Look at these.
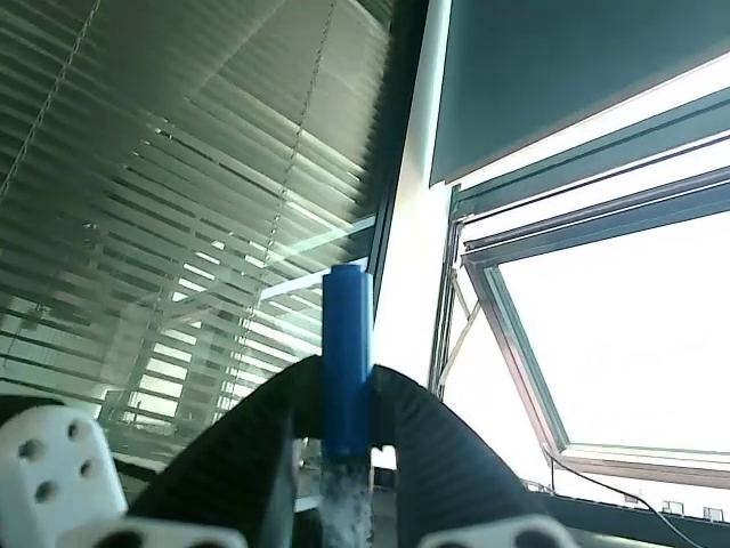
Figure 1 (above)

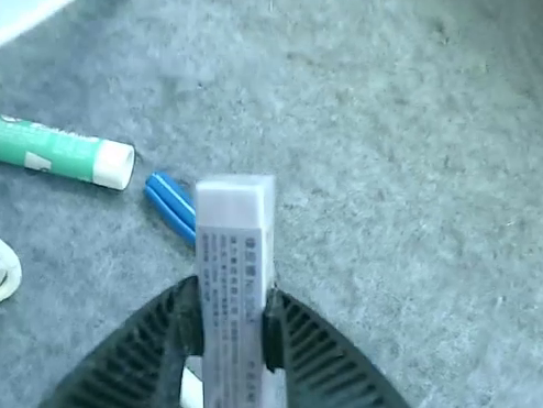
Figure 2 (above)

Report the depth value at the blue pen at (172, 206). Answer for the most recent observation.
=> 21.2 cm
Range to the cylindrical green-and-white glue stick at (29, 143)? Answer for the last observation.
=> 20.0 cm
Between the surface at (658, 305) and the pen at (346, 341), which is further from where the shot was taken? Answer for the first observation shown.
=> the surface at (658, 305)
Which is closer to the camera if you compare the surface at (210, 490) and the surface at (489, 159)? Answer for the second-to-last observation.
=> the surface at (210, 490)
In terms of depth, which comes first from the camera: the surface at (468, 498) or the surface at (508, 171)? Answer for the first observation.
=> the surface at (468, 498)
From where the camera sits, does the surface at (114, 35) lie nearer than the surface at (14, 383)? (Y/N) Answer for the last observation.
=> N
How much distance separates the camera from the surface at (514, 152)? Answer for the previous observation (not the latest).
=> 84.2 cm
